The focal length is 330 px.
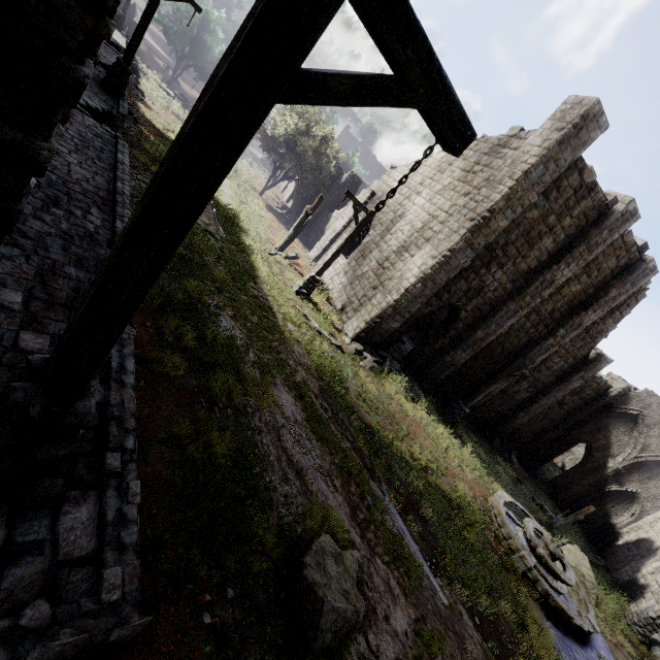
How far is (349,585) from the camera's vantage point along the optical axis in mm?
5246

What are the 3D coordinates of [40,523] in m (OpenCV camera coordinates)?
(-2.58, 1.72, 2.94)

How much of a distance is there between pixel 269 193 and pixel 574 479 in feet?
114

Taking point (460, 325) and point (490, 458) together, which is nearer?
point (460, 325)

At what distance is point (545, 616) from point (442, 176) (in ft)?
56.3

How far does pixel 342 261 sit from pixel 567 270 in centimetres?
1152

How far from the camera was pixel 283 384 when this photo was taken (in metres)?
8.59

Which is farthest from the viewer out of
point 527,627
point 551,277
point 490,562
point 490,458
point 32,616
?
point 490,458

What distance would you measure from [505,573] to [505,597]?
3.50 feet

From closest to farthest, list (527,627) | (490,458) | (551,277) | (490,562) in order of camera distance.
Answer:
1. (527,627)
2. (490,562)
3. (551,277)
4. (490,458)

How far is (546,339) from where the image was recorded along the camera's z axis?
18.0m

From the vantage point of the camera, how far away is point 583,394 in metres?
22.9

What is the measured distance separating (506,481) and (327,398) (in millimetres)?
12922

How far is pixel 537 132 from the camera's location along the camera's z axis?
12461 mm

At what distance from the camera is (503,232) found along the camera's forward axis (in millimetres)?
13883

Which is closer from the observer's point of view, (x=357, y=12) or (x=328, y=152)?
(x=357, y=12)

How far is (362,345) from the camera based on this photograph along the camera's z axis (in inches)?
591

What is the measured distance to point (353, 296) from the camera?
17422 mm

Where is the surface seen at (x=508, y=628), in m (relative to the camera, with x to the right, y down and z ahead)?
(4.16, 6.94, 7.67)

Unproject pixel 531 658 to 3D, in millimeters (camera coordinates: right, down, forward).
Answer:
(4372, 7123, 7156)

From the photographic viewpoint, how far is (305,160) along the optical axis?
25.4 meters

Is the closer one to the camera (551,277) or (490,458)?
(551,277)

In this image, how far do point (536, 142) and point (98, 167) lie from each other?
14.4 m
